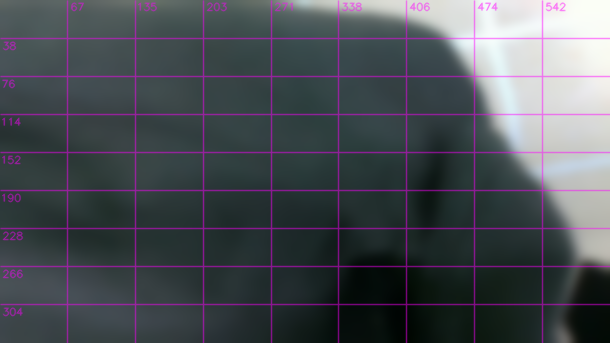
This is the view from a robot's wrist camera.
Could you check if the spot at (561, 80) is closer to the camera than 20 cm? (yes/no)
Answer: yes
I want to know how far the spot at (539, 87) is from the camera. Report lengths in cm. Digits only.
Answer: 12.2
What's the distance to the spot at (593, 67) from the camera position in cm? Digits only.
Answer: 11.9
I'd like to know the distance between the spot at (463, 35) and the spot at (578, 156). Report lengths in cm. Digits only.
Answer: 4.7
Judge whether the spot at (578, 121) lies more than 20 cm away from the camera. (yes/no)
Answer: no
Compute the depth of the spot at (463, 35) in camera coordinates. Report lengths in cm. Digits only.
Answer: 12.3
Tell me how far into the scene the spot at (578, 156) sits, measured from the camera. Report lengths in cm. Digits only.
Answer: 12.2
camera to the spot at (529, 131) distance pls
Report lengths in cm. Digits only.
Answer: 12.4
